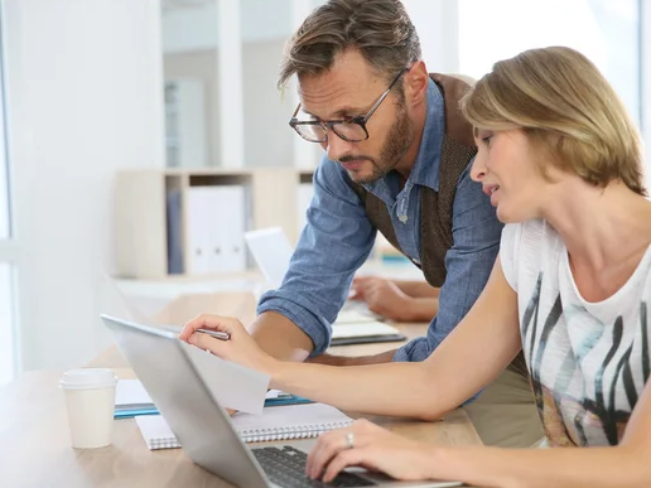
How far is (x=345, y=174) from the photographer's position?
1.82 m

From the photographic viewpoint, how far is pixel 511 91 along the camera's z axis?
4.00 ft

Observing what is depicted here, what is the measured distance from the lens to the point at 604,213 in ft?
4.03

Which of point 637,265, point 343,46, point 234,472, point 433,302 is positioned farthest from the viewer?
point 433,302

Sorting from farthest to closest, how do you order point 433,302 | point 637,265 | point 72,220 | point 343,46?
point 72,220
point 433,302
point 343,46
point 637,265

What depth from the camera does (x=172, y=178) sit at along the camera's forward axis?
154 inches

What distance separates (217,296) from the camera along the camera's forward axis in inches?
108

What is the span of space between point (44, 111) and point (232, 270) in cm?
100

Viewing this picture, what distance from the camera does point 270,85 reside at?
415cm

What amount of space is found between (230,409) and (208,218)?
261cm

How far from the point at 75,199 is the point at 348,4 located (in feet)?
8.08

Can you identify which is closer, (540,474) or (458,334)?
(540,474)

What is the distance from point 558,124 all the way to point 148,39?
3046mm

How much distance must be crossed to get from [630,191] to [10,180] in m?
3.05

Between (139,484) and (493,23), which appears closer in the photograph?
(139,484)

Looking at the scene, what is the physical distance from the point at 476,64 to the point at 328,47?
112 inches

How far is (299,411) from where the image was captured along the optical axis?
133cm

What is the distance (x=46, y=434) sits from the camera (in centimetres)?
128

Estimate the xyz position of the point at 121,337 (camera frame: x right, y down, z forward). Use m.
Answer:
(-0.23, 0.11, 1.07)

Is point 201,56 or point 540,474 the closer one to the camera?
point 540,474

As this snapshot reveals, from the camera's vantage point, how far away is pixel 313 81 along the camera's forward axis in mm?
1602

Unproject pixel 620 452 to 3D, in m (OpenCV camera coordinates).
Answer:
(0.32, 0.23, 1.02)

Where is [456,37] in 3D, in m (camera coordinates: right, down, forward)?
(0.59, -0.93, 4.17)
